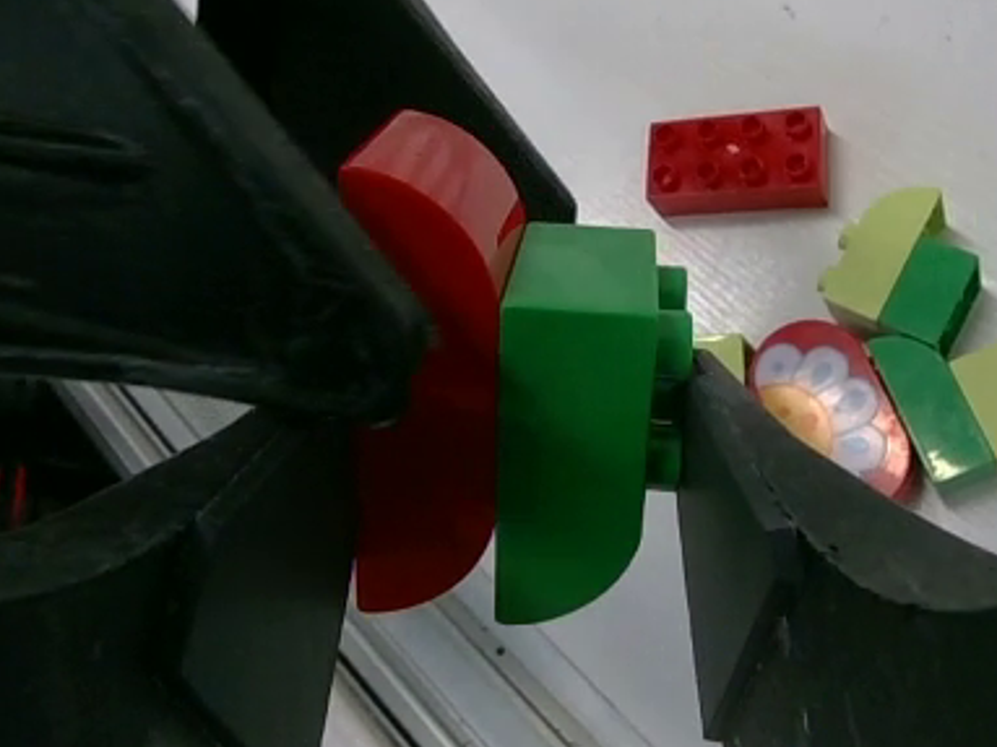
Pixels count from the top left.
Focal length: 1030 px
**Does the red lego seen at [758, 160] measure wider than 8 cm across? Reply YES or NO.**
NO

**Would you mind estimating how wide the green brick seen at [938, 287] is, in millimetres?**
25

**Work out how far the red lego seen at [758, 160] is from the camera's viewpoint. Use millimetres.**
358

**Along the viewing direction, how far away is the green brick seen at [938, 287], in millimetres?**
312

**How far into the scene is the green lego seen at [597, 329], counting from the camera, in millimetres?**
120

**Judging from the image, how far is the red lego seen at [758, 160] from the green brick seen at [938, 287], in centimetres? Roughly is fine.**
8

